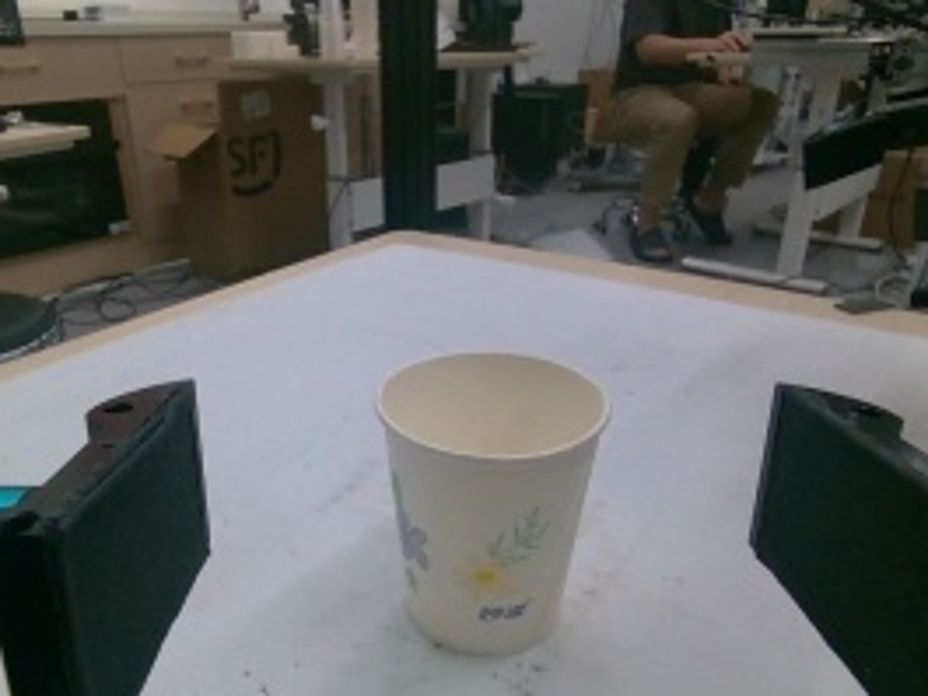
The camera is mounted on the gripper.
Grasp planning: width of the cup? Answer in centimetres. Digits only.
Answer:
5.5
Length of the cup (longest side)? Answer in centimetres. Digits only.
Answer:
9.9
